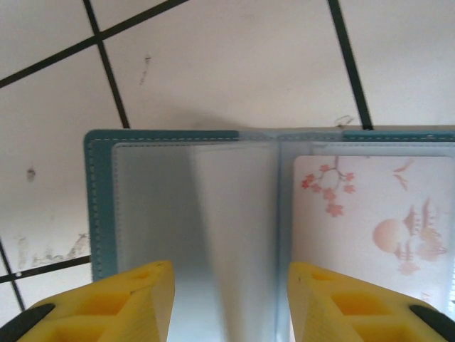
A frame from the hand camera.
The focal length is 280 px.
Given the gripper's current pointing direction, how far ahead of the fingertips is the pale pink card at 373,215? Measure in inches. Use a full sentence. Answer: Only counting the approach direction, the pale pink card at 373,215 is forward of the fingertip plane by 0.6 in.
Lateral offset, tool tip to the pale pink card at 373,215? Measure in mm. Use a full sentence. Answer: Laterally, the pale pink card at 373,215 lies away from the gripper tips by 53 mm right.
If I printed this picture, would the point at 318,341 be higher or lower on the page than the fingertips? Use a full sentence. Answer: In the picture, the point at 318,341 appears lower than the fingertips.
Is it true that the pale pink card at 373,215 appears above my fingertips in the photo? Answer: Yes.
